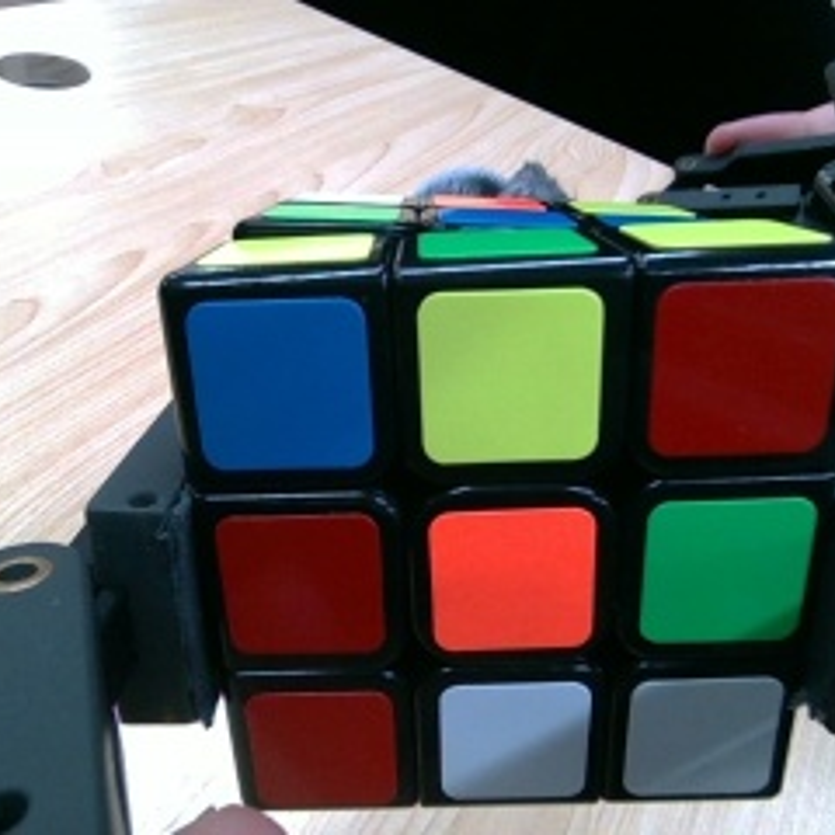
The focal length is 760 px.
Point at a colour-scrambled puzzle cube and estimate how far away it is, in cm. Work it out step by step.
Pixel: (509, 523)
Opposite edges: (193, 501), (829, 501)
Apparent size = 829 - 193 = 636 px
Physical size: about 6.2 cm
Distance from the camera = focal length * physical size / apparent size = 760 * 6.2 / 636 = 7.4 cm
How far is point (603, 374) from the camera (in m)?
0.069
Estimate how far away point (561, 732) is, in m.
0.081
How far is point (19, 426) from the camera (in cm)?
22.7
